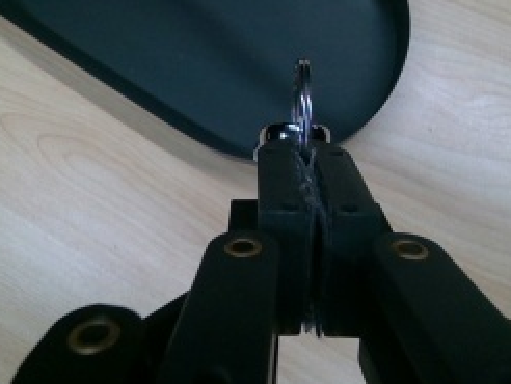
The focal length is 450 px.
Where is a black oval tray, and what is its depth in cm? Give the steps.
Location: (181, 1)
Edge pixels: (32, 35), (408, 35)
Span in pixels = 408 - 32 = 376 px
Actual span ≈ 23.2 cm
Depth = focal length × actual span / span in pixels = 450 × 23.2 / 376 = 27.8 cm
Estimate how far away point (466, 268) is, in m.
0.255
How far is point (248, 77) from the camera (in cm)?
27.4
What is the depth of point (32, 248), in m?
0.274
